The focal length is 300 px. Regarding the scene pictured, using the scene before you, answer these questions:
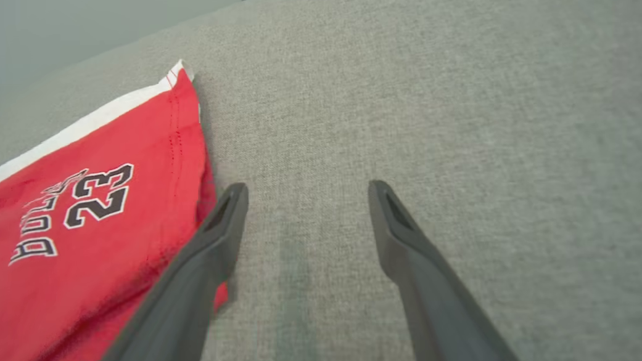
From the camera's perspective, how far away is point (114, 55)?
0.807 ft

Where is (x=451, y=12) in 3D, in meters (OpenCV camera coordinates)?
(0.069, -0.089, 0.160)

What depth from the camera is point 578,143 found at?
0.114 meters

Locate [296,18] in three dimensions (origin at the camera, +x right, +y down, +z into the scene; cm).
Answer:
(-1.6, -10.8, 19.5)

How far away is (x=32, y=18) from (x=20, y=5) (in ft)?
0.088

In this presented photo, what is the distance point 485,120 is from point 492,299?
6.8cm

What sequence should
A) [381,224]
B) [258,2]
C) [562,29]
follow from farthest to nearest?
[258,2], [562,29], [381,224]

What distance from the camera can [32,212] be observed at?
131 mm

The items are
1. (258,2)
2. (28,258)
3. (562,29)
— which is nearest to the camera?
(28,258)

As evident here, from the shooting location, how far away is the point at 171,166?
137 millimetres

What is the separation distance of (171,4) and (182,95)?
453 mm

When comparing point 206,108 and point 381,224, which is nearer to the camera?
point 381,224

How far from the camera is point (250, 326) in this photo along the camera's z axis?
0.111m

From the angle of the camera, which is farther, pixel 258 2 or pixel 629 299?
pixel 258 2

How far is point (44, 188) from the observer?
5.80 inches

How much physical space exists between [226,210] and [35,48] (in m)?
0.764

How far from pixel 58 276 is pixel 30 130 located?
19.5cm

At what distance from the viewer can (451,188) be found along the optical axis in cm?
11.6

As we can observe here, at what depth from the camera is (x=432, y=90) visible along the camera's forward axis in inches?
5.45

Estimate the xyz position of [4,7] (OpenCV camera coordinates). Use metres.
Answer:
(-0.566, -0.309, 0.460)

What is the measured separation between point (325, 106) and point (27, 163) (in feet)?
0.612

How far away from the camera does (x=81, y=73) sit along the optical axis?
247 mm

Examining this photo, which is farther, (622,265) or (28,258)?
(28,258)
